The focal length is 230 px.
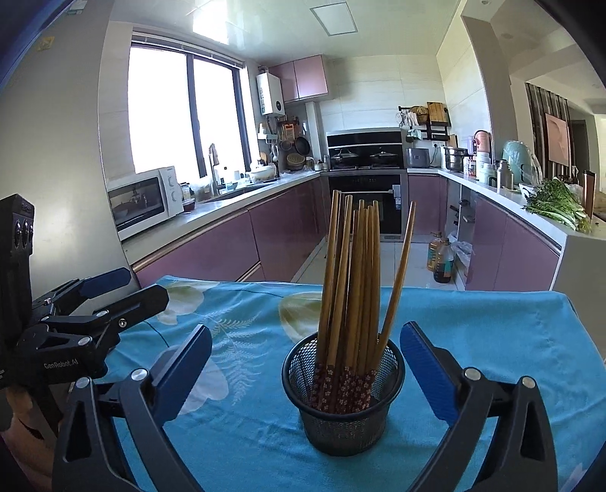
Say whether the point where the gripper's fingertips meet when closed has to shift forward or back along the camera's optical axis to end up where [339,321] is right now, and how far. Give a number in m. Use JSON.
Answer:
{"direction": "forward", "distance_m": 0.048}

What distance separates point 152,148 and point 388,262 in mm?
2081

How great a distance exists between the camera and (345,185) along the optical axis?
2.266 meters

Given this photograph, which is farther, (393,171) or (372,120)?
(372,120)

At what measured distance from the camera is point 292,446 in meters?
0.171

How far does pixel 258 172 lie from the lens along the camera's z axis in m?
2.025

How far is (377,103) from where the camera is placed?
2183 millimetres

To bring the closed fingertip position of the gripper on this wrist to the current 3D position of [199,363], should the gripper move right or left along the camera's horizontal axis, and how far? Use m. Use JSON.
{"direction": "left", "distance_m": 0.048}

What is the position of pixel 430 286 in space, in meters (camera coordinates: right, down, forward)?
(0.935, 0.183, 1.557)

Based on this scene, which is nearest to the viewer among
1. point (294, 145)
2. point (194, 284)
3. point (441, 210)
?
point (194, 284)

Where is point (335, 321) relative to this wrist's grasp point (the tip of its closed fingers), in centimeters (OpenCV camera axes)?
(2.3, 1.0, 4.8)

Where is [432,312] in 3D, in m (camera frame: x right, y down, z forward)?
(0.187, 0.074, 0.298)

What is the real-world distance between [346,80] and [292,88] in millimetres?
676

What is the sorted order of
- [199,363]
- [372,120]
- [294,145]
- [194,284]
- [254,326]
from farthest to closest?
[294,145], [372,120], [194,284], [254,326], [199,363]

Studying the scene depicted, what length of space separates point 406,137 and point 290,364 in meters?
2.792

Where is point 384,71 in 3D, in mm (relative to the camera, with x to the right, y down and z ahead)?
(946, -2263, 1944)

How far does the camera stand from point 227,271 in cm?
103.9

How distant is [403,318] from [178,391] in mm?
303

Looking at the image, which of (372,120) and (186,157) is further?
(372,120)

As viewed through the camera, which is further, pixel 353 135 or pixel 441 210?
pixel 353 135

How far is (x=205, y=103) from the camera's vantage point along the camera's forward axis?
5.109ft

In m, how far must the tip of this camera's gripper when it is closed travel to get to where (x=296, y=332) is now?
0.209

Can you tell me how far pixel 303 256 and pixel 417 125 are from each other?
1.965 metres

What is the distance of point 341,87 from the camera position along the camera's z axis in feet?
7.278

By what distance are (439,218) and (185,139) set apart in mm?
2426

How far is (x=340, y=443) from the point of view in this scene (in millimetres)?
148

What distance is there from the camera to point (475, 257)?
3.621ft
